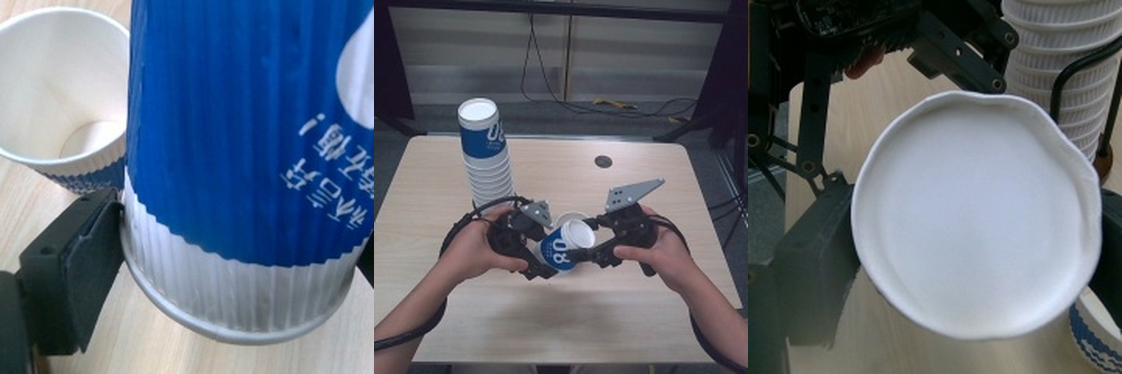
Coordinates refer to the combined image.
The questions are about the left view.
is point (x=67, y=144) more distant from the lens than the empty white cup located at (x=52, y=94) Answer: Yes
What's the depth of point (x=215, y=292) in this frame, in cm? Roughly is fine. Number only. Answer: 7
What's the z-distance of point (x=71, y=75) from the camera, in cm? Roughly is fine. Number only. Answer: 20
Judging by depth only, is point (x=125, y=310) nearer to the viewer than point (x=35, y=307)? Answer: No
What distance is point (x=28, y=173) from the camera at, in cm? Roughly is fine. Number only. Answer: 23
Check whether the distance from the camera to point (x=45, y=150) is below 41 cm. Answer: Yes
how far is the empty white cup located at (x=52, y=94) from point (x=28, y=173) in real life
[cm] Roughly is fine. Number only. Answer: 6
